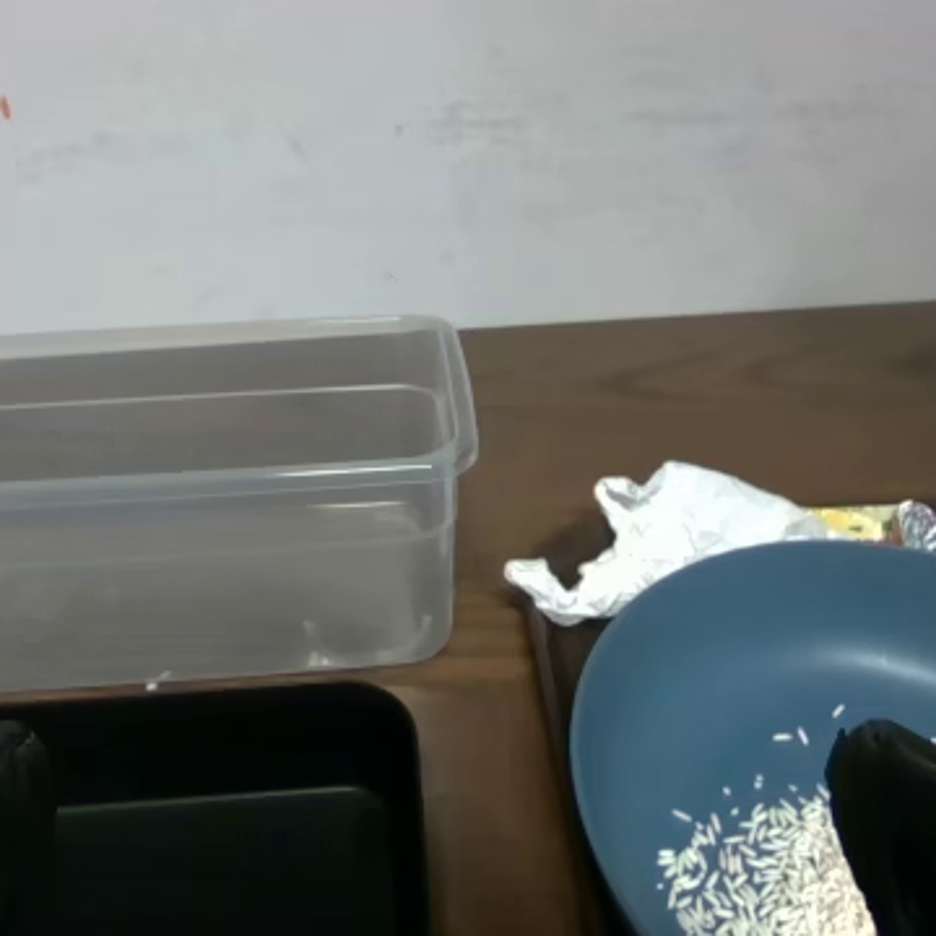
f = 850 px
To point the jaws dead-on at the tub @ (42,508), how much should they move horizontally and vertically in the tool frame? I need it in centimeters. To line the gripper up with the tub @ (42,508) in its own frame, it should move 12.9 centimeters to the left and 6.0 centimeters down.
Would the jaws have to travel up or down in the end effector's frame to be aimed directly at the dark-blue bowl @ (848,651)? It's down.
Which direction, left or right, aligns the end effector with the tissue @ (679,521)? That's right.
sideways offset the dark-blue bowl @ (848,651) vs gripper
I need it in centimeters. 15.1 centimeters to the right, roughly.
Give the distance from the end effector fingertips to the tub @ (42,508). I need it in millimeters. 223 millimeters from the fingertips.
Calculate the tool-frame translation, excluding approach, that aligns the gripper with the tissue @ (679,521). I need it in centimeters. You'd move 10.4 centimeters to the right and 10.8 centimeters down.
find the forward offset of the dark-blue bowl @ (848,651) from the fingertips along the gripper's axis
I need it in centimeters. That'd be 17.7 centimeters.
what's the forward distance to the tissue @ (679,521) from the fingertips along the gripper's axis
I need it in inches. 9.8 inches from the fingertips.
